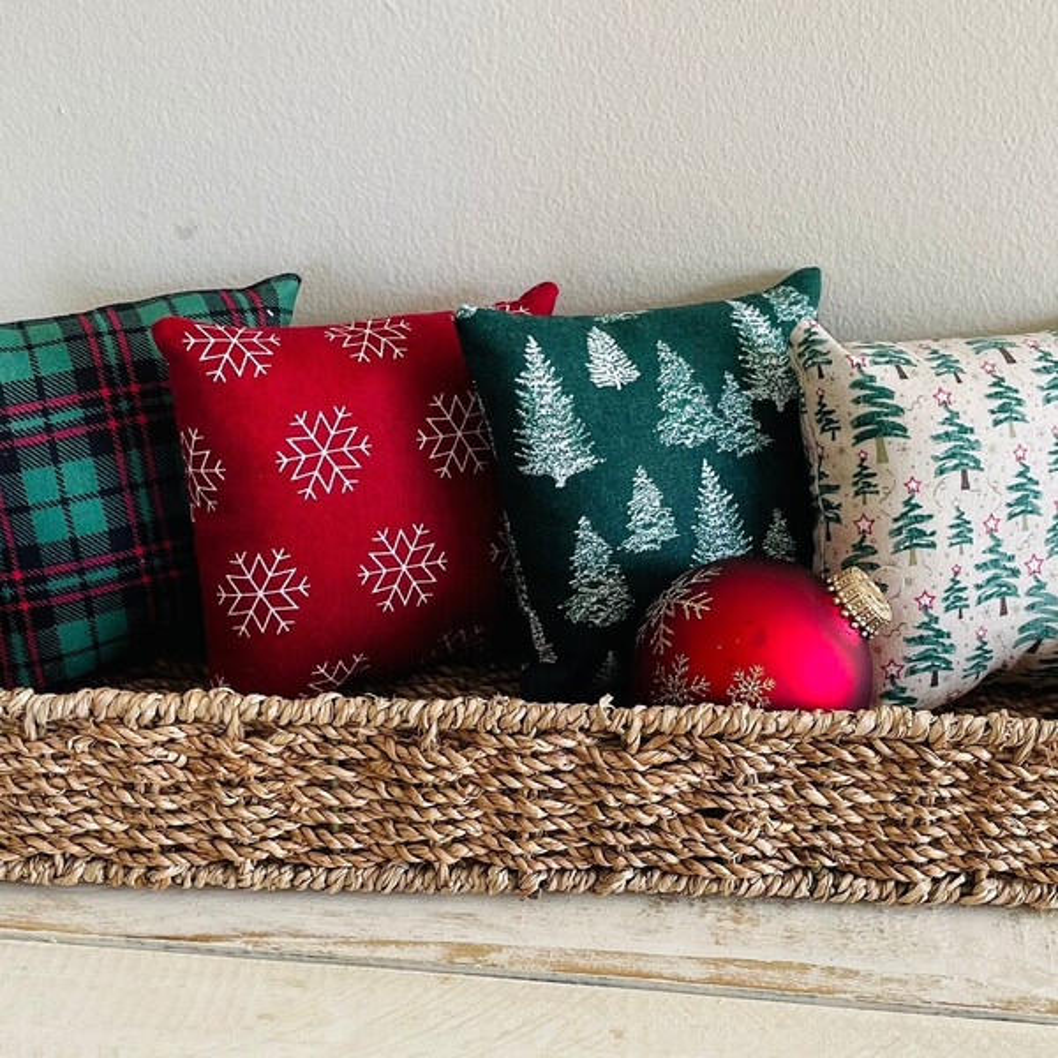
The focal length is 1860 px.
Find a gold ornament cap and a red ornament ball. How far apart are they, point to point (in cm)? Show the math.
Gold ornament cap: pixel (859, 600), depth ≈ 55.2 cm
Red ornament ball: pixel (757, 639), depth ≈ 54.2 cm
Gap in the image plane ≈ 3.3 cm
Depth gap = 55.2 - 54.2 = 1.0 cm
Distance = √(gap in the image plane² + depth gap²) = √(3.3² + 1.0²) = 3.4 cm
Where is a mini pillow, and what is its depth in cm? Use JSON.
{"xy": [637, 462], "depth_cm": 58.0}
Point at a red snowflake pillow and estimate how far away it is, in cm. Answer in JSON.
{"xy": [337, 494], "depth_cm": 58.1}
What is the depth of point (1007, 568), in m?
0.573
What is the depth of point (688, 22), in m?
0.621
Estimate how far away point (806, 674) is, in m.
0.540
